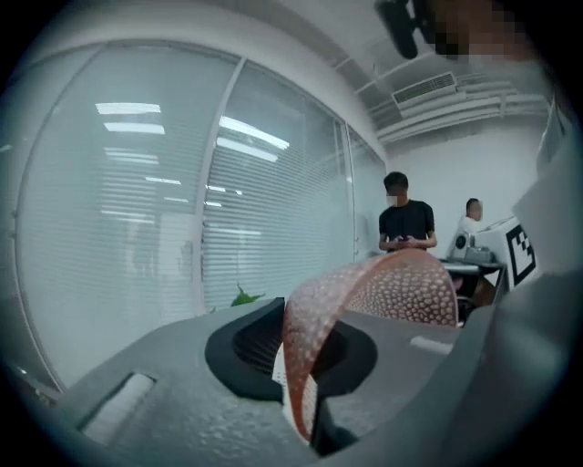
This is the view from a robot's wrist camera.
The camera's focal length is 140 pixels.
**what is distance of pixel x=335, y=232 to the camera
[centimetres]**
about 97.1 centimetres

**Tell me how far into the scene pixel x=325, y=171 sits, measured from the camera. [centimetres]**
about 94.1 centimetres

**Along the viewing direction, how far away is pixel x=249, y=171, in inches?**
about 24.2 inches

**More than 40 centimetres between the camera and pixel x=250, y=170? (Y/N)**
Y

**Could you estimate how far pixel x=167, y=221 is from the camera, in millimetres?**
about 410 millimetres

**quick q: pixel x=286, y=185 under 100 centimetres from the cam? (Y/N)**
Y

